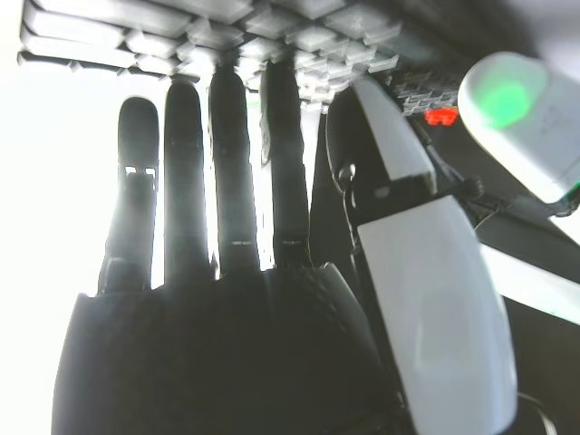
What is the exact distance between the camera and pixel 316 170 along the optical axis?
0.509 meters
